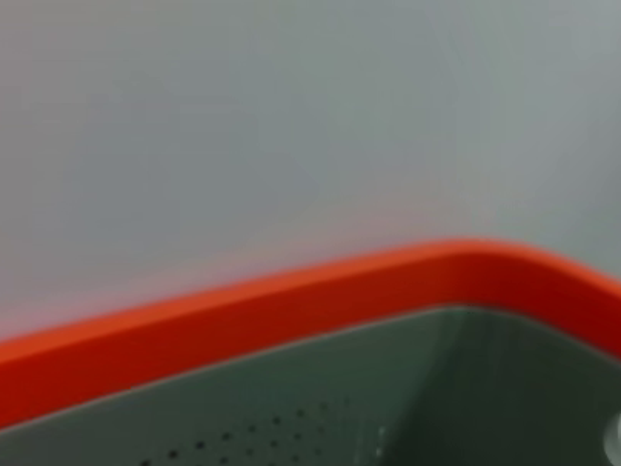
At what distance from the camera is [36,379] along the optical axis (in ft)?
0.848

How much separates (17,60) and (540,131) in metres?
0.225

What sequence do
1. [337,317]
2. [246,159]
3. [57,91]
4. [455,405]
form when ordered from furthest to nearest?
[455,405]
[337,317]
[246,159]
[57,91]

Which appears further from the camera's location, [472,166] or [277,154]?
[472,166]

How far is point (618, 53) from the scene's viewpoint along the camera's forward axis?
39.2 cm

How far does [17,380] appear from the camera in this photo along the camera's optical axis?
255 mm

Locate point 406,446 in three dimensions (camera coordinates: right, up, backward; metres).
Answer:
(0.038, -0.086, -0.371)

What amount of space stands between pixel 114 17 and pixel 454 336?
184 mm

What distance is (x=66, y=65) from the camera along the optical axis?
0.761 ft

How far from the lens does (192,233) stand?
282mm

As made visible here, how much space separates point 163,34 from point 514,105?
0.534 feet

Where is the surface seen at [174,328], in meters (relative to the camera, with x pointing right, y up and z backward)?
(-0.041, -0.029, -0.282)

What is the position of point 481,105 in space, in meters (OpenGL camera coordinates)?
(0.063, 0.047, -0.347)

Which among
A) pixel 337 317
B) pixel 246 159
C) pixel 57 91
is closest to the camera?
pixel 57 91

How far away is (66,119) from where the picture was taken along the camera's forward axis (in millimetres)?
238

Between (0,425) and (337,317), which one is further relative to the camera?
(337,317)

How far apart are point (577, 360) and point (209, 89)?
0.171 m

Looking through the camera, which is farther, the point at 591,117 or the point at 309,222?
the point at 591,117

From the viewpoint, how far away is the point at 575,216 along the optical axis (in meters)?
0.429

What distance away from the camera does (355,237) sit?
33.3cm

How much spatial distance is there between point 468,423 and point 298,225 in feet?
0.383

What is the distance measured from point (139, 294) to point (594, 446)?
0.180 metres

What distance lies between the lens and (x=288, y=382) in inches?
12.61
